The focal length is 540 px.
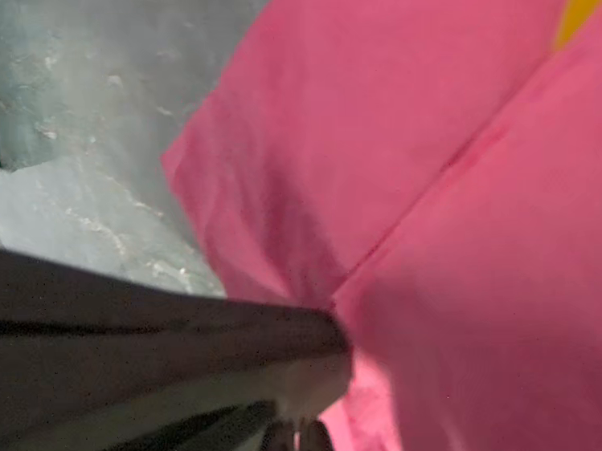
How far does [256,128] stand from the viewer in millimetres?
114

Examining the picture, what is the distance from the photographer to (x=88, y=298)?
0.329ft

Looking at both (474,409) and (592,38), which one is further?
(474,409)

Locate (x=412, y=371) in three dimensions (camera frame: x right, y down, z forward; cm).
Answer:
(2.0, 2.3, 10.1)

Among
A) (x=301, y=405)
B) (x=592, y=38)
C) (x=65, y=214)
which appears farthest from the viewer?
(x=65, y=214)

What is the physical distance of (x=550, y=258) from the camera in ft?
0.236

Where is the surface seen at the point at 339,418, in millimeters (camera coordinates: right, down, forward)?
(8, 38, 126)

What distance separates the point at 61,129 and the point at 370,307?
0.185m

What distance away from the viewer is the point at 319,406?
0.381ft

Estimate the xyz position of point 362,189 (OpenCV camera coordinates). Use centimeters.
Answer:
(1.1, -0.7, 9.7)

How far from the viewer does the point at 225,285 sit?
14.5 cm

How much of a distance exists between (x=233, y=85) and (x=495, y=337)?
0.069 meters

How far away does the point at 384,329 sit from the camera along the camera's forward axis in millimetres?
104

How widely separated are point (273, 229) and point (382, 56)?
5.1cm

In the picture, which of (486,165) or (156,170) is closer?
(486,165)

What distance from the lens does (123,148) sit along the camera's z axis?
18.6 centimetres

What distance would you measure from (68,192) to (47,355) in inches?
7.20

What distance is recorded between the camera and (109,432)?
8.9cm

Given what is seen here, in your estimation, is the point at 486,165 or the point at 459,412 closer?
the point at 486,165

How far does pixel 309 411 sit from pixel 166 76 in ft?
0.288

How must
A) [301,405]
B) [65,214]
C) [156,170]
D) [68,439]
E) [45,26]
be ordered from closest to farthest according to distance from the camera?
1. [68,439]
2. [301,405]
3. [156,170]
4. [45,26]
5. [65,214]

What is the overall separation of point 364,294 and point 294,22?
0.049 metres

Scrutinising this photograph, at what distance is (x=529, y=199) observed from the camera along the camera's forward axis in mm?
71
